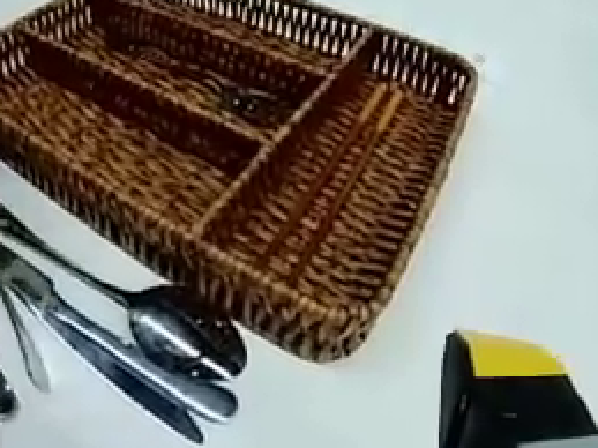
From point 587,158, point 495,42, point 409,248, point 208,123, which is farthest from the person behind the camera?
point 495,42

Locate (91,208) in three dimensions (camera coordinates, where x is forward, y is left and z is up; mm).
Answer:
(277, 124, 6)

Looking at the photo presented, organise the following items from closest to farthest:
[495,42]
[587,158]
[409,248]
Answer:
[409,248] < [587,158] < [495,42]

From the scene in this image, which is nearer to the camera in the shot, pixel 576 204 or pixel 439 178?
pixel 439 178

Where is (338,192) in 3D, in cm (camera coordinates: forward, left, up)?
(32.8, -2.6, 2.0)

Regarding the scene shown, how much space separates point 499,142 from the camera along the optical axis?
0.401m

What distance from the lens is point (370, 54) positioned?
38.7cm

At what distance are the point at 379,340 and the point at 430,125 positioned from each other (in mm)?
187

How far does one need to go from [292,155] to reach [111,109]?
143mm

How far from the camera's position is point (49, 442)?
0.688 feet

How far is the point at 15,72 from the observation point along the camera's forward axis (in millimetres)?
359

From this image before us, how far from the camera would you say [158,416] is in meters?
0.231

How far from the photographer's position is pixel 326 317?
0.740 feet

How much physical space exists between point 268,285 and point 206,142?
129 mm

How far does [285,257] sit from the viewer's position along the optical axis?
293mm

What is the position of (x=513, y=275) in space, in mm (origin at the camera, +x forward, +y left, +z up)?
(315, -148, -41)

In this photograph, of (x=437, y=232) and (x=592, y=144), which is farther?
(x=592, y=144)

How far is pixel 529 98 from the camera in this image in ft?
1.492

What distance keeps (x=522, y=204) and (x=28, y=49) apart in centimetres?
42.7

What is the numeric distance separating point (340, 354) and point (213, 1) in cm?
34.9

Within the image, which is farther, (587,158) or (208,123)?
(587,158)

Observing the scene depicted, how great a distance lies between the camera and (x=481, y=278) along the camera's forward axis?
311 millimetres

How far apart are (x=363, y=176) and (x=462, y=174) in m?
0.088
